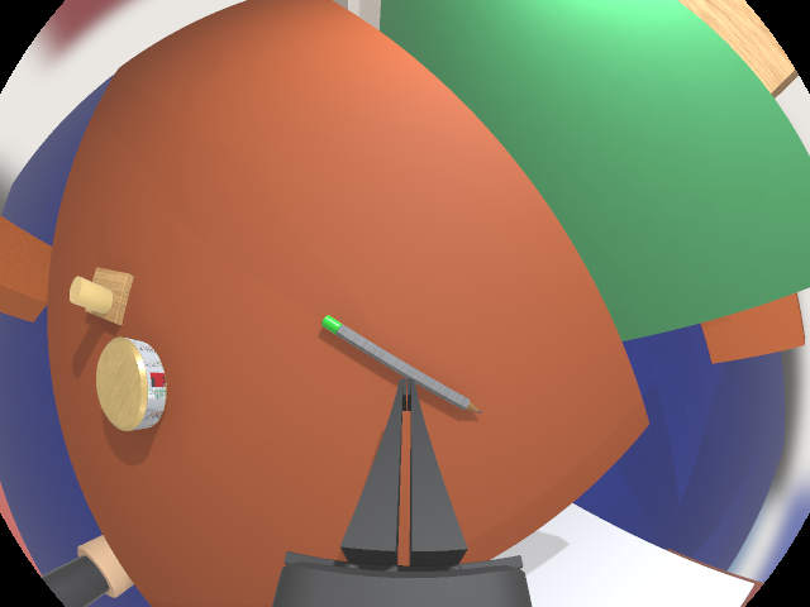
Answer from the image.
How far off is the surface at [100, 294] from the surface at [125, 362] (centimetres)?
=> 9.4
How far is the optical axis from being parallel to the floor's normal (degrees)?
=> 15
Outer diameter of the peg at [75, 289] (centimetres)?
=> 2.7
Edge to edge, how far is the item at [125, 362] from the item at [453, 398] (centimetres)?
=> 16.2
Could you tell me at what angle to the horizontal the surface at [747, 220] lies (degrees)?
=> 90
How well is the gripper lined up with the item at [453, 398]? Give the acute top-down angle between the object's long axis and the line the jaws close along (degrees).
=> 30
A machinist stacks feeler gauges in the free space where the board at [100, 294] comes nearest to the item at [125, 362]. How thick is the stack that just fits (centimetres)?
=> 2.9
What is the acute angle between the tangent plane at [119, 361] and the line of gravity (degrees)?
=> 90
